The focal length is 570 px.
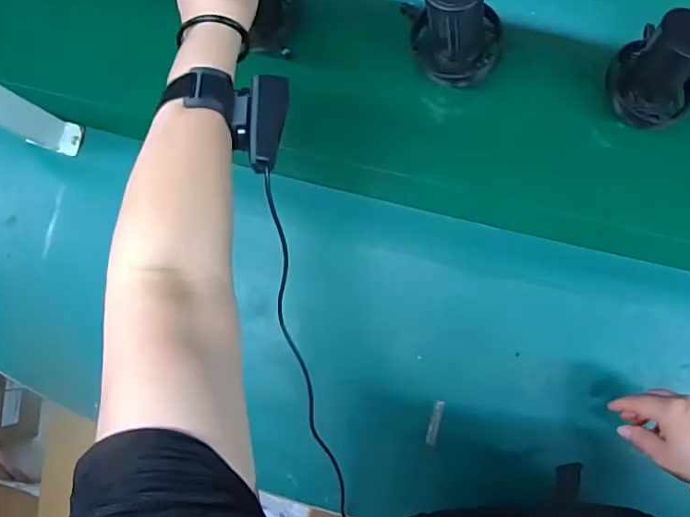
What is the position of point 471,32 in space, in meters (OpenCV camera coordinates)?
(0.124, -0.227, 0.533)

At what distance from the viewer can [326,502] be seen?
1.933 ft

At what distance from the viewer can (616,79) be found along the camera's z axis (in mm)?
535

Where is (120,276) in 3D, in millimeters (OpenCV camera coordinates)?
(-127, 13, 306)

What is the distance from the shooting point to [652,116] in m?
0.52

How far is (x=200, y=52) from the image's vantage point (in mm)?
406

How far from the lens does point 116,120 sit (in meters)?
0.66

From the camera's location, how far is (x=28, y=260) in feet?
2.17

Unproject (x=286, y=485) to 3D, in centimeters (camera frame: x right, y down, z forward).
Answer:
(-7.1, 25.2, 59.8)

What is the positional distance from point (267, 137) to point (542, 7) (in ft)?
1.32

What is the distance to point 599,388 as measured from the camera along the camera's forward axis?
55.4 cm

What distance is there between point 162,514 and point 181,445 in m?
0.04

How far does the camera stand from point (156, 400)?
24.9 cm

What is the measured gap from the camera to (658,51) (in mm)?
438
